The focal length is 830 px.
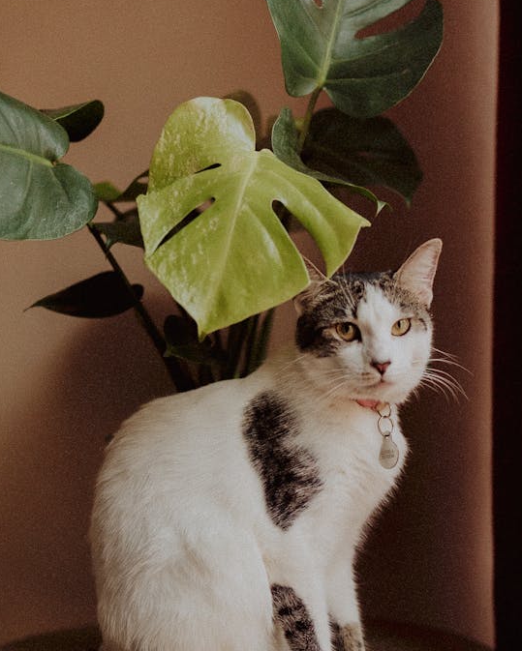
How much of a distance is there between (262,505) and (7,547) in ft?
1.95

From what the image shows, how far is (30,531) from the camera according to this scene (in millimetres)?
1264

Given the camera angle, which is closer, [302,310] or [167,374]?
[302,310]

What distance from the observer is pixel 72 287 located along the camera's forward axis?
3.61ft

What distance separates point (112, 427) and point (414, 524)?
495mm

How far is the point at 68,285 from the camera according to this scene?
1.30 metres

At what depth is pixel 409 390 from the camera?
0.90 m

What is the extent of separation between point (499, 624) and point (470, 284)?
1.61ft

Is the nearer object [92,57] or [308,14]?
[308,14]

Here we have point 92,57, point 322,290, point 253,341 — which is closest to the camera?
point 322,290

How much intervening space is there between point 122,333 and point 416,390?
472mm

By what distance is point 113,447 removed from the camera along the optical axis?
930 millimetres

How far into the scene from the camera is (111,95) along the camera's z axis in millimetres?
1313

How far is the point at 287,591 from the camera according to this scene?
2.73 ft

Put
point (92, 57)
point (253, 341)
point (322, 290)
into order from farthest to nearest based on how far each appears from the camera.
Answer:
point (92, 57) > point (253, 341) > point (322, 290)

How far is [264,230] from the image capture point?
696 mm

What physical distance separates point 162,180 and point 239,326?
12.5 inches

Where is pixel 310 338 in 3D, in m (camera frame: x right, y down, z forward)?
(0.05, 0.01, 0.91)

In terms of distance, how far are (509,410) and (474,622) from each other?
38 cm

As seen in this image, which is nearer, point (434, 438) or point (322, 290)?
point (322, 290)

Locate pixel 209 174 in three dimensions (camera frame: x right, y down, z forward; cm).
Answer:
(-5, -14, 77)

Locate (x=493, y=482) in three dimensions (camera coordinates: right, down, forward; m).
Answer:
(0.31, 0.21, 1.09)

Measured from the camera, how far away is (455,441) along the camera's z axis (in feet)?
4.10
